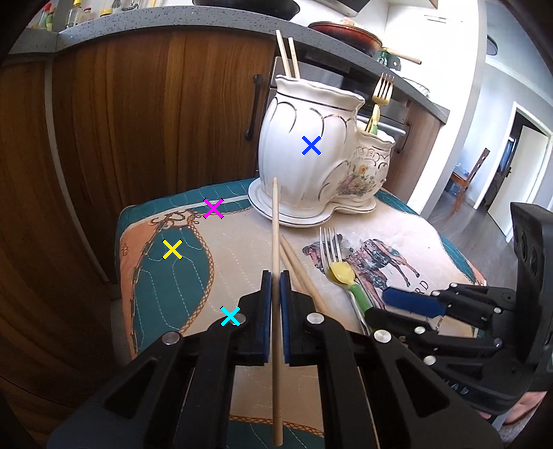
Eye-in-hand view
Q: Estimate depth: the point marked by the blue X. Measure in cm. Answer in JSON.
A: {"value_cm": 16.1}
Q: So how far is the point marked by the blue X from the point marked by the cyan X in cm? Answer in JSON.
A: {"value_cm": 13.9}
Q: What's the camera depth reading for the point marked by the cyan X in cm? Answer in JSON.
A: {"value_cm": 8.0}
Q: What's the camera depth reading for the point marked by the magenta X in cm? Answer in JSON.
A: {"value_cm": 23.2}
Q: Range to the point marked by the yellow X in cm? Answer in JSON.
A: {"value_cm": 17.6}
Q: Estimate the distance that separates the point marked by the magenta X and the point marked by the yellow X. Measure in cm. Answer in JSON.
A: {"value_cm": 7.3}
